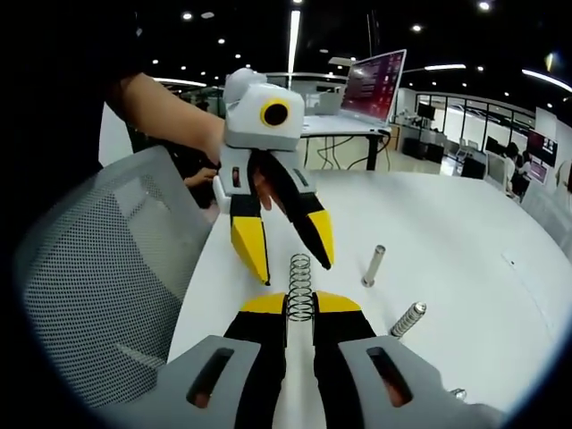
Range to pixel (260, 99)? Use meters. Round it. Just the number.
0.14

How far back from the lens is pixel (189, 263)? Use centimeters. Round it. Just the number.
24

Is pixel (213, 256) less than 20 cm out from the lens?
no

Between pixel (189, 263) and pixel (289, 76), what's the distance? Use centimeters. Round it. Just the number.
592

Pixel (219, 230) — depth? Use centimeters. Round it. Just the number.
31

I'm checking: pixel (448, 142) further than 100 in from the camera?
yes

